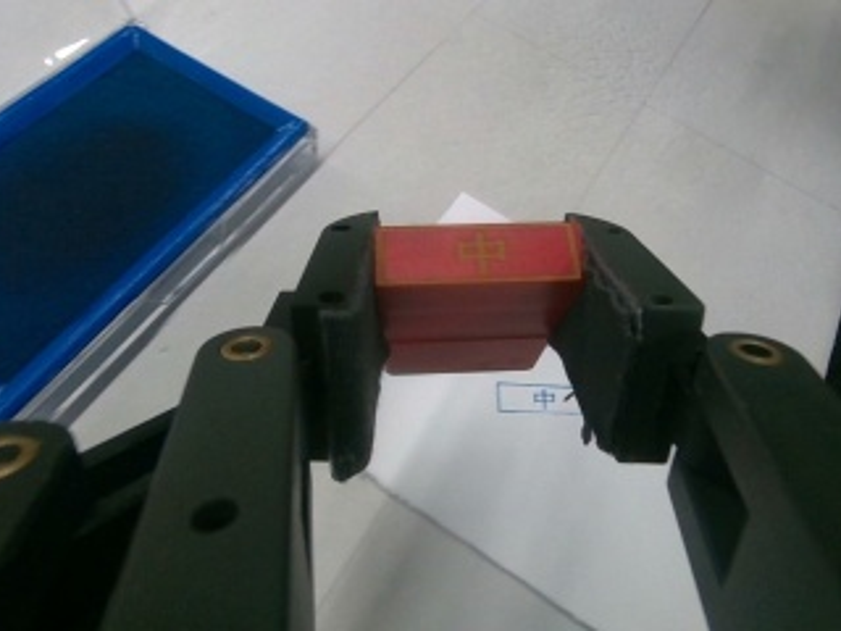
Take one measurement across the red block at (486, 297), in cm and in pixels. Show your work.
True size ≈ 3.1 cm
Edge pixels: (379, 300), (577, 295)
Size in pixels = √((577 − 379)² + (300 − 295)²) = 198 px
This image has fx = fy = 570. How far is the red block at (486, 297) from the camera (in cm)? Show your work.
Distance = focal length × true size / size in pixels = 570 × 3.1 / 198 = 8.9 cm
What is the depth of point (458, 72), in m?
0.251
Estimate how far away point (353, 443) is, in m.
0.084
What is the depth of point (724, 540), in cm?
7.1
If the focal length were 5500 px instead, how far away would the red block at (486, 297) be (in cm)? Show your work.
Distance = focal length × true size / size in pixels = 5500 × 3.1 / 198 = 86.1 cm
